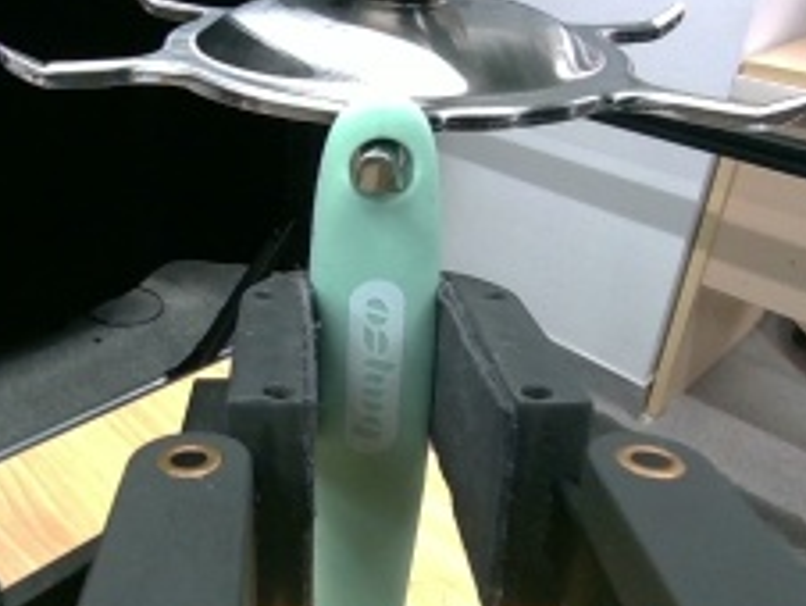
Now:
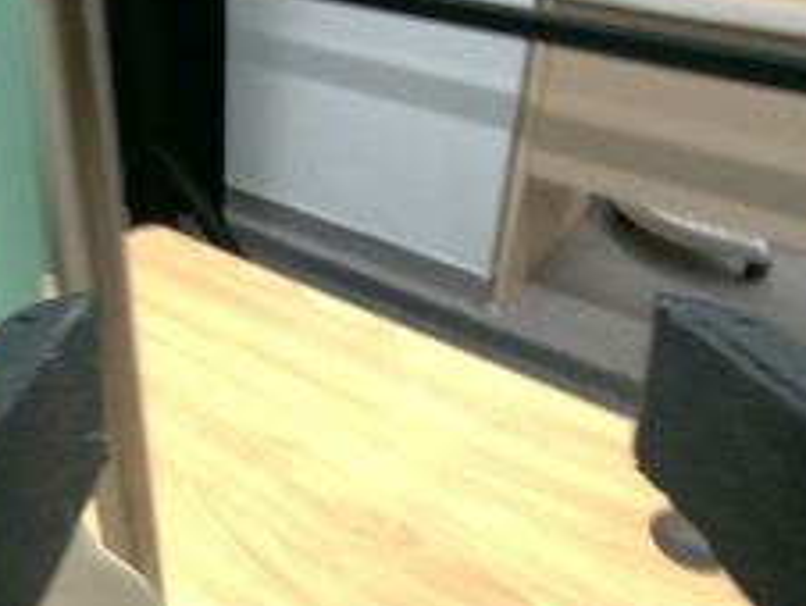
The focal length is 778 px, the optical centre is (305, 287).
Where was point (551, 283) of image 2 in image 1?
[714, 399]
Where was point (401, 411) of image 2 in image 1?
hidden
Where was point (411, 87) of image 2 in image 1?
[581, 183]
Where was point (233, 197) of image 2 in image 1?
hidden
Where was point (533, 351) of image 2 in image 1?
hidden
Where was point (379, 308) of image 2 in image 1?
hidden
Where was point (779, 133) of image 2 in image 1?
out of view
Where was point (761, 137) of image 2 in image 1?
out of view
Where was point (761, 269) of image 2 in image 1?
out of view
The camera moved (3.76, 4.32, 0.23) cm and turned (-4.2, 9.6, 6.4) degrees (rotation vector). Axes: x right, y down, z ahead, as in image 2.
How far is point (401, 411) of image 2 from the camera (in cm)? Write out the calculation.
In image 1: hidden, so can't triangulate
Depth by eye: about 56.9 cm
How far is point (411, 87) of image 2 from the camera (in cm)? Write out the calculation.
In image 1: (581, 183)
Lens distortion: small
With the camera's turn undone = (581, 183) rotated by (4.2, -9.6, -6.4) degrees = (428, 108)
Parallax in y = 108 - 87 = 21 px
Pixels from centre = 108 - 287 = -179 px
Depth = (focal length * move down - pixels from centre * move ahead) / parallax = (778 * 4.32 - (-179) * 0.23) / 21 = (3360.96 - (-41.17)) / 21 = 3402.13 / 21 = 162.0 cm
